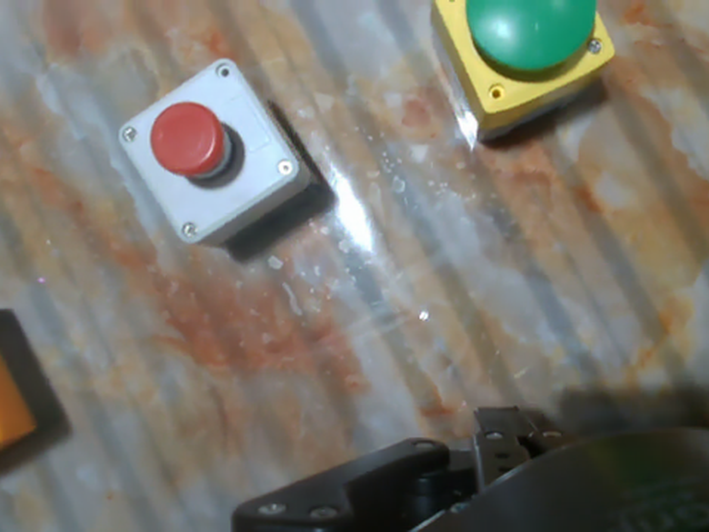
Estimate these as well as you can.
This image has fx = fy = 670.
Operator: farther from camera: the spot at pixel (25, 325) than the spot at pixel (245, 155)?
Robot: yes
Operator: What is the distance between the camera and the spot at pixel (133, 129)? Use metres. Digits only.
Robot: 0.35
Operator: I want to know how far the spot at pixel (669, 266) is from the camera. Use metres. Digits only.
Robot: 0.38
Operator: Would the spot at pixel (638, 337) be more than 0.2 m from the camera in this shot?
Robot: yes
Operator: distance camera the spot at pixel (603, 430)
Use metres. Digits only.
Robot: 0.38
